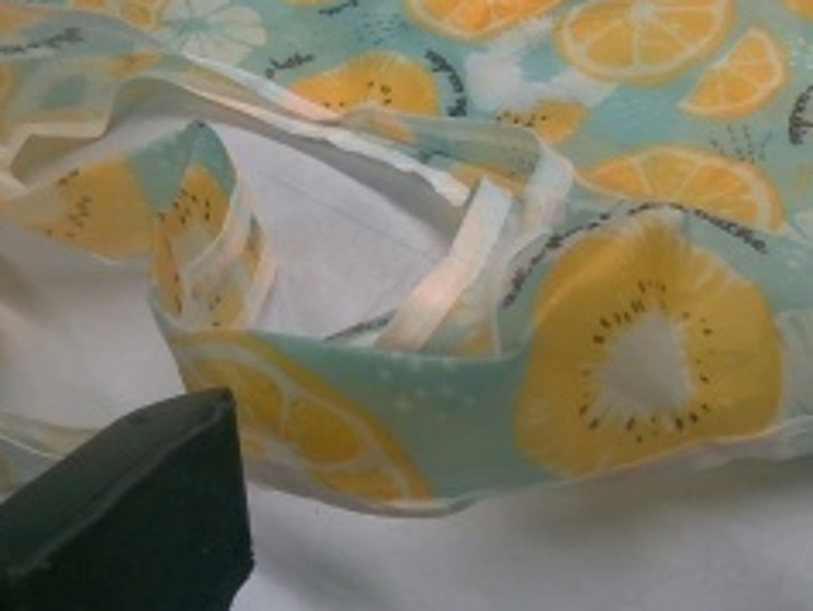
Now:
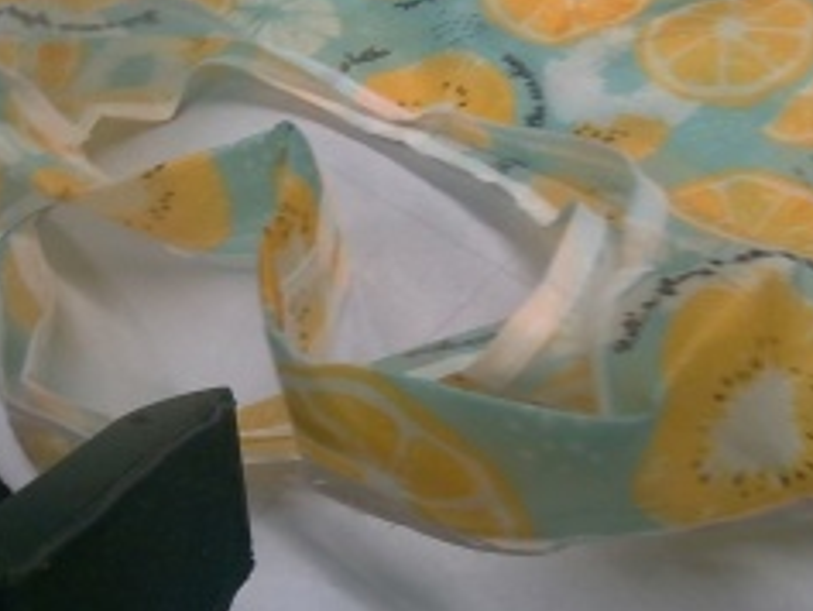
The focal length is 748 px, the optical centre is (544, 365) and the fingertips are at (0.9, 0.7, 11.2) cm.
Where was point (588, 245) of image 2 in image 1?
[493, 217]
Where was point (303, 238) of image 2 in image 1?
[205, 225]
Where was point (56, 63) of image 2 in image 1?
out of view
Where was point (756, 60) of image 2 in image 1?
[669, 38]
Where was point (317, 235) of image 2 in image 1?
[223, 223]
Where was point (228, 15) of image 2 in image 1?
[154, 31]
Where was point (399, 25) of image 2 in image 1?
[324, 31]
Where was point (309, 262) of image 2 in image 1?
[214, 249]
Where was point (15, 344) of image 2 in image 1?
out of view
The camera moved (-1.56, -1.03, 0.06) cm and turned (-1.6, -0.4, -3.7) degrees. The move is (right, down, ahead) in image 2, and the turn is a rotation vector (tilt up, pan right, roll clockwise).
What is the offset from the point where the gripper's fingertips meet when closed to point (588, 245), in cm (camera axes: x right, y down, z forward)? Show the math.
Same point in image 1: (493, 217)
Lens distortion: small
Without the rotation = (493, 217) rotated by (1.6, 0.4, 3.7) degrees = (508, 192)
Parallax in x = 508 - 588 = -80 px
Pixels from centre = 508 - 544 = -36 px
Depth = (focal length * move right - pixels from centre * move ahead) / parallax = (748 * (-1.56) - (-36) * 0.06) / (-80) = (-1166.88 - (-2.16)) / (-80) = -1164.72 / (-80) = 14.6 cm
Right of the camera = (x - centre x) * depth / focal length = (588 - 544) * 14.6 / 748 = 0.9 cm
Down from the camera = (y - centre y) * depth / focal length = (245 - 365) * 14.6 / 748 = -2.3 cm
From the fingertips = (right, down, depth) - fingertips = (0.9, -2.3, 14.6) - (0.9, 0.7, 11.2) = (0.0, -3.0, 3.4) cm
Would closing now pinch that exact spot? no
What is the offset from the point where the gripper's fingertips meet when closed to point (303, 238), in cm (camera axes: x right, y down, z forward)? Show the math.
Same point in image 1: (205, 225)
Lens distortion: small
Without the rotation = (205, 225) rotated by (1.6, 0.4, 3.7) degrees = (220, 182)
Parallax in x = 220 - 303 = -83 px
Pixels from centre = 220 - 544 = -324 px
Depth = (focal length * move right - pixels from centre * move ahead) / parallax = (748 * (-1.56) - (-324) * 0.06) / (-83) = (-1166.88 - (-19.44)) / (-83) = -1147.44 / (-83) = 13.8 cm
Right of the camera = (x - centre x) * depth / focal length = (303 - 544) * 13.8 / 748 = -4.4 cm
Down from the camera = (y - centre y) * depth / focal length = (238 - 365) * 13.8 / 748 = -2.3 cm
From the fingertips = (right, down, depth) - fingertips = (-4.4, -2.3, 13.8) - (0.9, 0.7, 11.2) = (-5.3, -3.0, 2.6) cm
Would closing now pinch that exact spot? no
